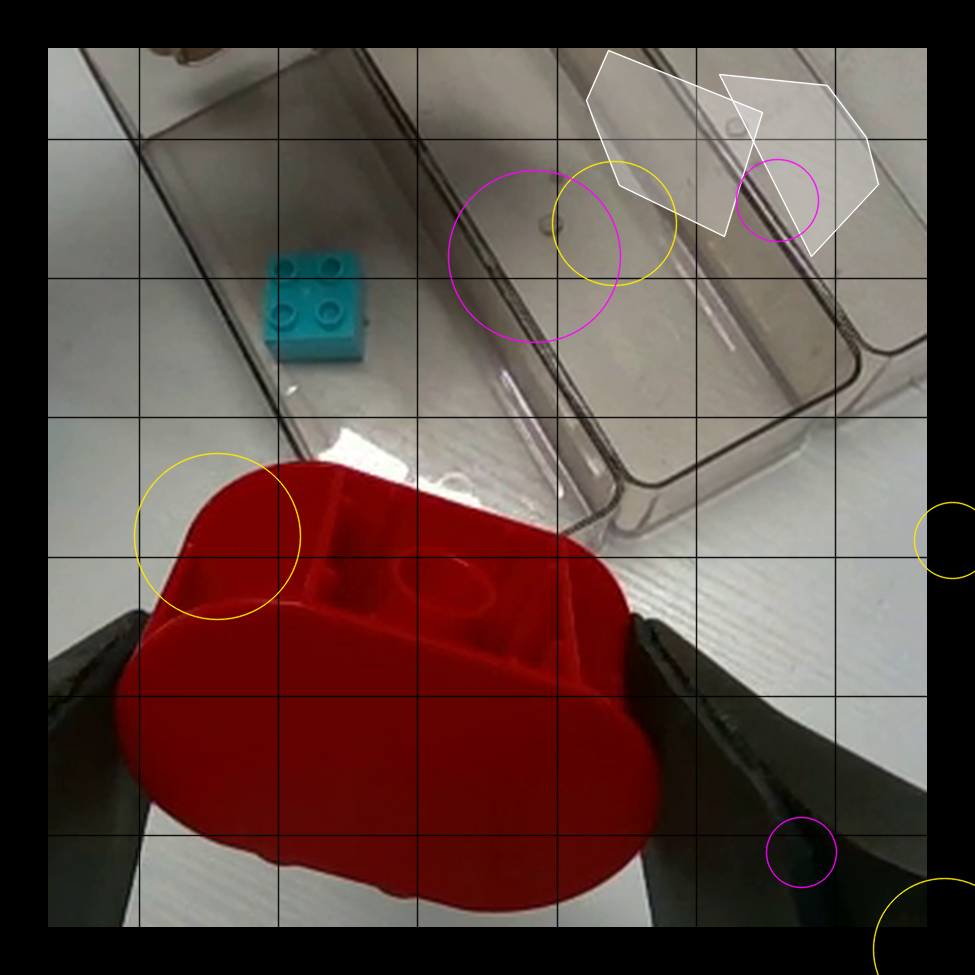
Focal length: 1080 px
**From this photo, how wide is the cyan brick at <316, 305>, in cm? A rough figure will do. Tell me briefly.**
In reality, the cyan brick at <316, 305> is 3cm wide.

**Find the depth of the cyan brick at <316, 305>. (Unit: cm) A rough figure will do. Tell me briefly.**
In this image, the depth of the cyan brick at <316, 305> is roughly 36cm.

